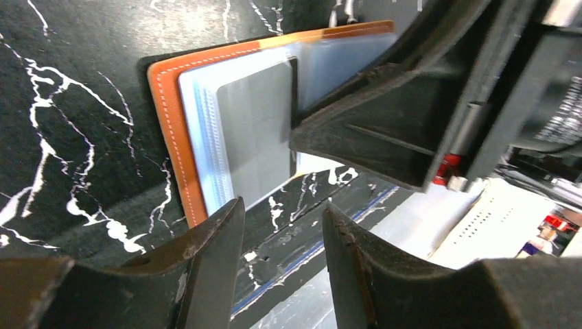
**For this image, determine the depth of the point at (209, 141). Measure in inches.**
~6 inches.

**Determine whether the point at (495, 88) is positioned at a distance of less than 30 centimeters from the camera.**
Yep.

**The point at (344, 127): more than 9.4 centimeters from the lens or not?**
Yep.

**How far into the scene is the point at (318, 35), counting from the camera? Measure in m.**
~0.17 meters.

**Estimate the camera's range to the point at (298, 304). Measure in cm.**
~37 centimeters.

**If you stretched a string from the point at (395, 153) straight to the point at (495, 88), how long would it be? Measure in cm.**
~5 centimeters.

